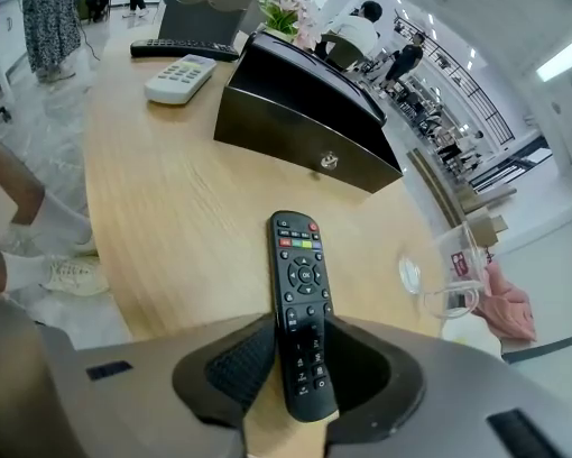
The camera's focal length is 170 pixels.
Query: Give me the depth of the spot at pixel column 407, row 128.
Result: 269.5 cm
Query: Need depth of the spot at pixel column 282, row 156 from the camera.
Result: 17.7 cm
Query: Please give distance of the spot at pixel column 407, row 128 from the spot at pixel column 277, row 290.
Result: 415.6 cm
